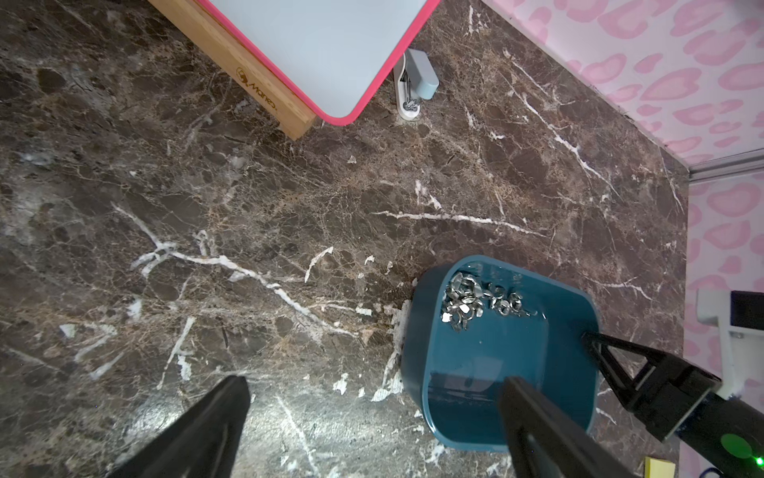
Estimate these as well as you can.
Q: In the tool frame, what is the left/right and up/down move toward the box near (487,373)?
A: 142mm right, then 199mm down
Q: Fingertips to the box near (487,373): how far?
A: about 293mm
